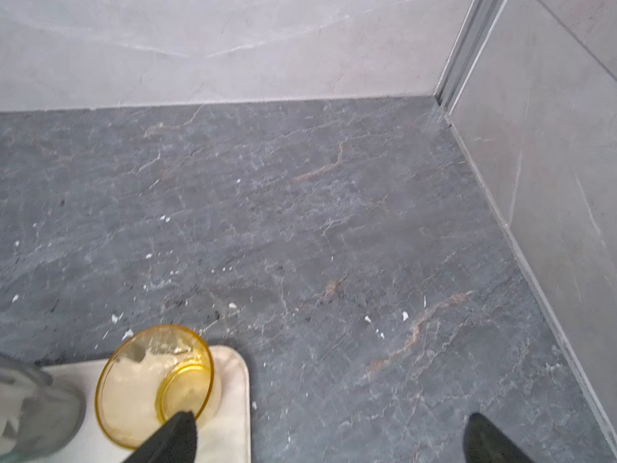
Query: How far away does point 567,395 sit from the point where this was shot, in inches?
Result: 12.8 in
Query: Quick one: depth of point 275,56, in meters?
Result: 0.520 m
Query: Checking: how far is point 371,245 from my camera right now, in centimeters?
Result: 41.7 cm
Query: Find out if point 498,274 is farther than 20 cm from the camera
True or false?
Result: true
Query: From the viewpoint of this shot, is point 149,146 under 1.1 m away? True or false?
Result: true
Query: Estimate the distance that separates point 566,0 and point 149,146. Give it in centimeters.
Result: 59.1 cm
